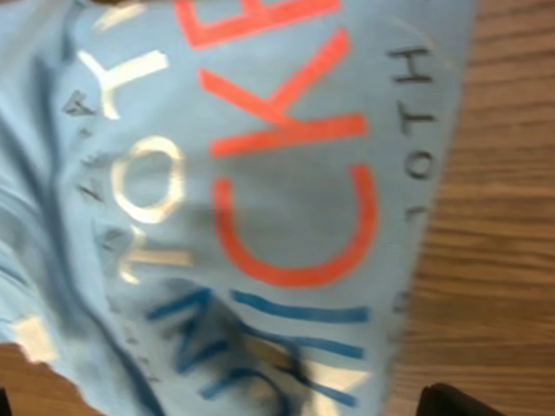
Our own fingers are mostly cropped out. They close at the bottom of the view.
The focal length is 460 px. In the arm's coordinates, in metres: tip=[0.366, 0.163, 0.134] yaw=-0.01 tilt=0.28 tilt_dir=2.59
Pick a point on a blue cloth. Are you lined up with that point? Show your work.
Blue cloth: pixel (185, 143)
Spot straight below the gripper: (269, 260)
Error right in the image ≈ -0.036 m
Error up in the image ≈ 0.045 m
Image right, in the arm's axes = (cos(yaw), sin(yaw)) = (cos(-0.01), sin(-0.01)) = (1.000, -0.010)
Image up, in the arm's axes = (-sin(yaw), cos(yaw)) = (0.010, 1.000)
Move = error right · image right + error up · image up = -0.036 · (1.000, -0.010) + 0.045 · (0.010, 1.000) = (-0.036, 0.045) m
New position = tip + move = (0.366, 0.163) + (-0.036, 0.045) = (0.330, 0.208) m
Length of the move = √((-0.036)² + 0.045²) = 0.058 m
Lined up (within 0.02 m)? 0.058 ≥ 0.02, so no
